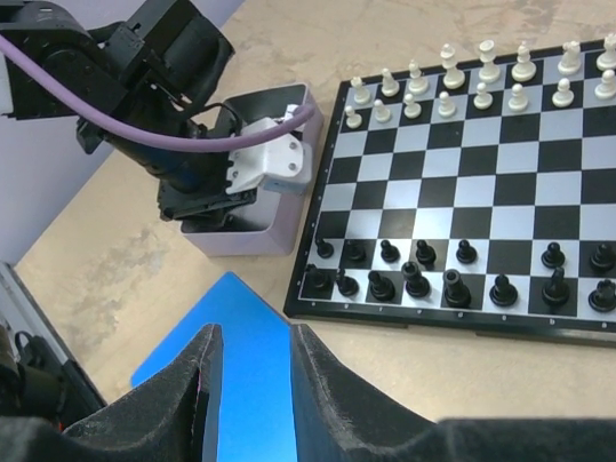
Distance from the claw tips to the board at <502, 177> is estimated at 14.1 inches.
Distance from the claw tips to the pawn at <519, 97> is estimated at 16.2 inches.
